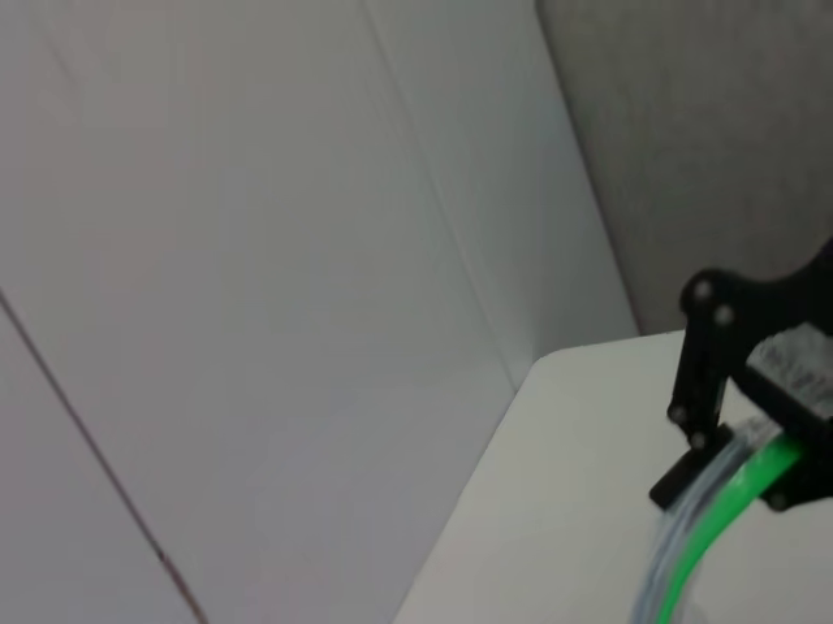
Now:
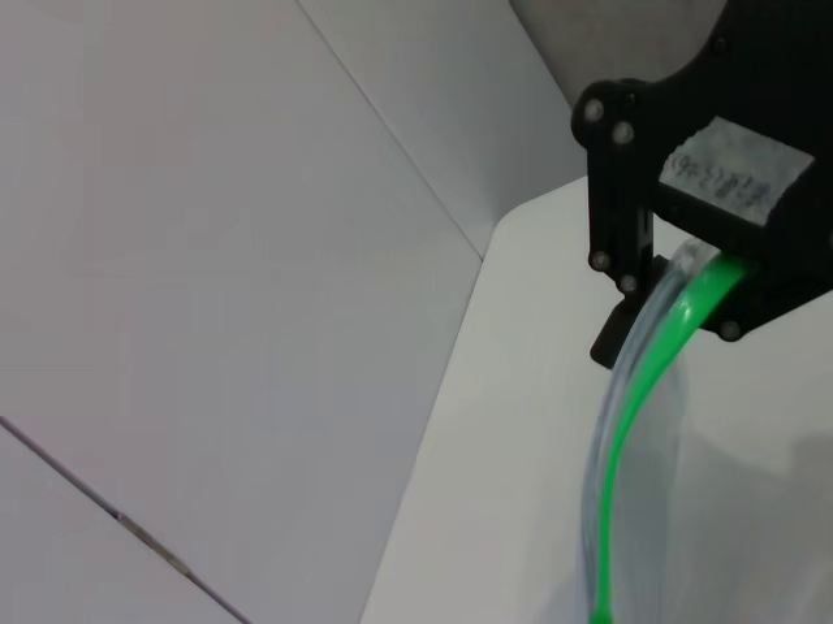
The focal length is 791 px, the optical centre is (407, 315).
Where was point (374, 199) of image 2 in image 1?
[434, 310]
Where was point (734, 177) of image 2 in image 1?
[810, 375]
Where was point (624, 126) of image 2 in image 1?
[725, 309]
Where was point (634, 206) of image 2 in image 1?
[719, 376]
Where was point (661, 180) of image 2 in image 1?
[749, 361]
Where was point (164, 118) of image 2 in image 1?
[280, 195]
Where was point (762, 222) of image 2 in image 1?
[825, 417]
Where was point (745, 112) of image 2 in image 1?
[830, 324]
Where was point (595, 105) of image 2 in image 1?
[705, 286]
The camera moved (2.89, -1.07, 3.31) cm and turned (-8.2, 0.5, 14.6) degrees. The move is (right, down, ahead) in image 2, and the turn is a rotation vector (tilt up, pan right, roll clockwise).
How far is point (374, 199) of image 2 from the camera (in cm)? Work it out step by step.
Same point in image 1: (434, 310)
Lens distortion: small
With the camera's turn undone = (434, 310) rotated by (8.2, -0.5, -14.6) degrees = (411, 191)
Disparity in x = 411 - 374 = 37 px
Pixels from centre = 411 - 407 = 4 px
Depth = (focal length * move right - pixels from centre * move ahead) / disparity = (791 * 2.89 - 4 * 3.31) / 37 = (2285.99 - 13.24) / 37 = 2272.75 / 37 = 61.4 cm
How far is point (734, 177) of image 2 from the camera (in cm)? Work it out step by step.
Same point in image 1: (810, 375)
Lens distortion: small
With the camera's turn undone = (810, 375) rotated by (8.2, -0.5, -14.6) degrees = (793, 160)
Disparity in x = 793 - 734 = 59 px
Pixels from centre = 793 - 407 = 386 px
Depth = (focal length * move right - pixels from centre * move ahead) / disparity = (791 * 2.89 - 386 * 3.31) / 59 = (2285.99 - 1277.66) / 59 = 1008.33 / 59 = 17.1 cm
